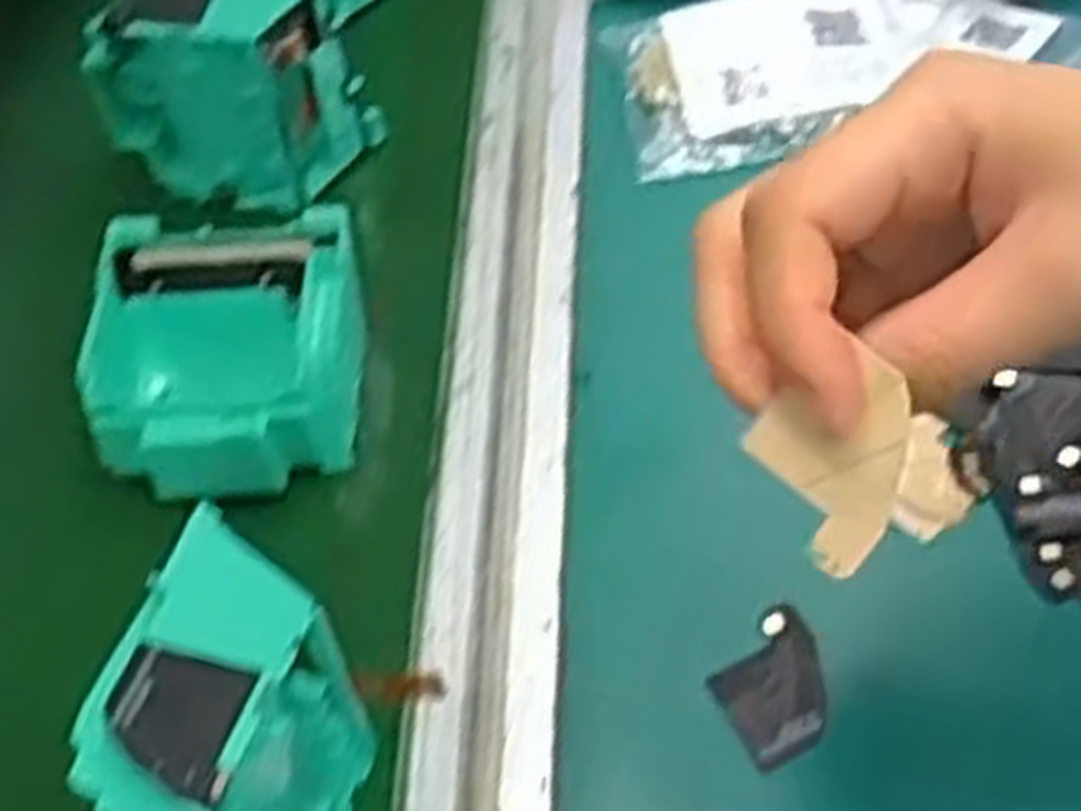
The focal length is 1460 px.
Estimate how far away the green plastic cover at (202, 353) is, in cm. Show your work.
Opposite edges: (219, 228), (219, 501)
Physical size ≈ 8.2 cm
Size in pixels = 501 - 228 = 273 px
Distance = focal length · physical size / size in pixels = 1460 · 8.2 / 273 = 43.9 cm
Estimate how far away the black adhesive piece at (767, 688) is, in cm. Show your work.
Opposite edges: (759, 625), (824, 730)
Physical size ≈ 3.2 cm
Size in pixels = √((824 - 759)² + (730 - 625)²) = 123 px
Distance = focal length · physical size / size in pixels = 1460 · 3.2 / 123 = 38.0 cm
